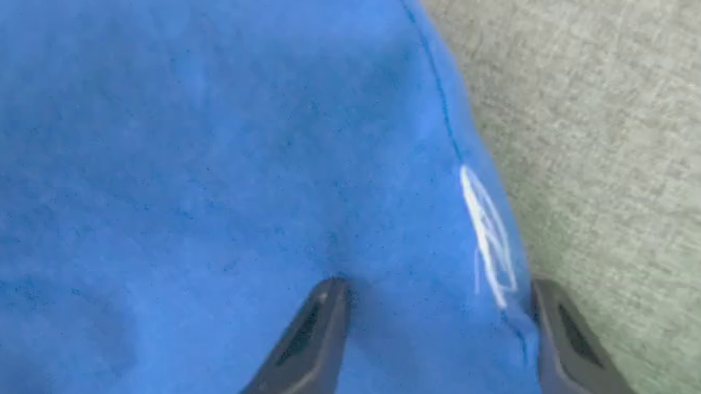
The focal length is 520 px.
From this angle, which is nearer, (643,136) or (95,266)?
(643,136)

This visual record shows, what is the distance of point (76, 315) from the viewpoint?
11.6 centimetres

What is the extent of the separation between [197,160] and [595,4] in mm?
79

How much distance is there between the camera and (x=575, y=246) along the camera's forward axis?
0.087 meters

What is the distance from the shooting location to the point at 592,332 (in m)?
0.080

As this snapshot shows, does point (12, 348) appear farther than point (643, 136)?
Yes

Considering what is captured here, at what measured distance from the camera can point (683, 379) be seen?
0.079 m

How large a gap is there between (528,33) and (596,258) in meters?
0.044

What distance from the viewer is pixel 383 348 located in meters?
0.097

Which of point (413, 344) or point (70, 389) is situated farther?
point (70, 389)

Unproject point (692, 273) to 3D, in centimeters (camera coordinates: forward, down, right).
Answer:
(8.1, 1.3, 5.8)

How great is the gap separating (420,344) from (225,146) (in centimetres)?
5.1

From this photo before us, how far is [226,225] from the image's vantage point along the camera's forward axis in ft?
0.351

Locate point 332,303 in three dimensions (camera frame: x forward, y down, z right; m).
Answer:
(0.095, 0.019, -0.003)

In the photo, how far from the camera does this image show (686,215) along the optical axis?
82 millimetres

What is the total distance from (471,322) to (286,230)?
0.039 metres

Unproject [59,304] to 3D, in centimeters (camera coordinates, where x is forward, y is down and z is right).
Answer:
(11.6, 2.2, -5.9)

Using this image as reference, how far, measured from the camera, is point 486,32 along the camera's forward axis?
0.317 feet

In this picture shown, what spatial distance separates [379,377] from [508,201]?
0.041m

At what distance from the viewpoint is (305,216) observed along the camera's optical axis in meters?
0.102

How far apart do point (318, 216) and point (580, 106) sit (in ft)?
0.172
